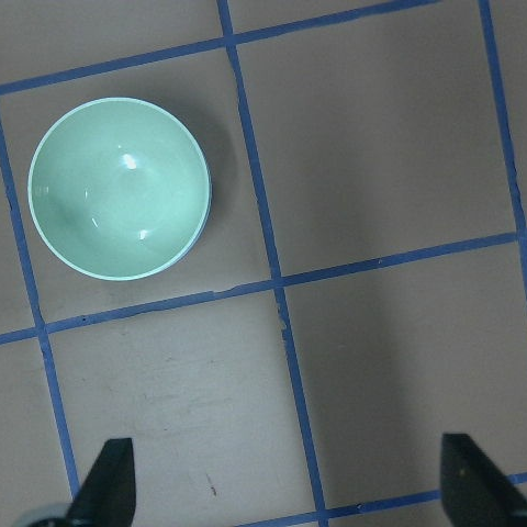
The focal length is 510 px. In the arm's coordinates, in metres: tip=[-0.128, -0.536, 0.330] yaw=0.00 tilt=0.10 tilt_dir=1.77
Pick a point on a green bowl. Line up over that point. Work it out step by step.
Green bowl: at (121, 192)
Spot straight below the gripper: (267, 318)
Error right in the image ≈ -0.137 m
Error up in the image ≈ 0.125 m
Image right, in the arm's axes = (cos(yaw), sin(yaw)) = (cos(0.00), sin(0.00)) = (1.000, 0.000)
Image up, in the arm's axes = (-sin(yaw), cos(yaw)) = (0.000, 1.000)
Move = error right × image right + error up × image up = -0.137 × (1.000, 0.000) + 0.125 × (0.000, 1.000) = (-0.137, 0.125) m
Target = tip + move = (-0.128, -0.536) + (-0.137, 0.125) = (-0.265, -0.411) m
Length of the move = √((-0.137)² + 0.125²) = 0.185 m
Lined up to begin with (within 0.02 m)? 0.185 ≥ 0.02, so no
